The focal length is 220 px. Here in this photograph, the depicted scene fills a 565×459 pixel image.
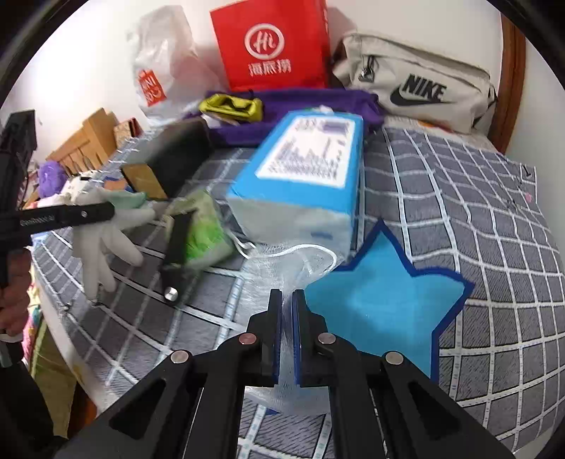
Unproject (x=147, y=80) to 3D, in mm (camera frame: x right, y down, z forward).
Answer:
(-325, -373, 324)

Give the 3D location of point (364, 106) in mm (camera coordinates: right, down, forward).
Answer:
(128, -223, 295)

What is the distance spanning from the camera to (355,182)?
0.142 meters

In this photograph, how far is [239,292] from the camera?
0.514ft

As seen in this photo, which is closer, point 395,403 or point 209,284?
point 395,403

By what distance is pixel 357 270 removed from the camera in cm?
15.7

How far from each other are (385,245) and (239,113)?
1.008 feet

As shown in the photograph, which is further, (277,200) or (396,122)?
(396,122)

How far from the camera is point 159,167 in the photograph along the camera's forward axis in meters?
0.214

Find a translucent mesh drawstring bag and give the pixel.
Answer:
(283, 268)

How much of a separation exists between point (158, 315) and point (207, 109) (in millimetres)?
329

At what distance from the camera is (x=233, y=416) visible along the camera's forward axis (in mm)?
43

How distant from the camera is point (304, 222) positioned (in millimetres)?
144

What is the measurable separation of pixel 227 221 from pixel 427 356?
20.4 cm

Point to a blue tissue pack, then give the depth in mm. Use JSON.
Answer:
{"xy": [303, 177], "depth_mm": 145}

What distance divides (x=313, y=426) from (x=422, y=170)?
10.59 inches

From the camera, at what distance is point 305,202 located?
0.435 ft

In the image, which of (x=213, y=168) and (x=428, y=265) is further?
(x=213, y=168)

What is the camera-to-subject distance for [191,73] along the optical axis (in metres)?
0.350
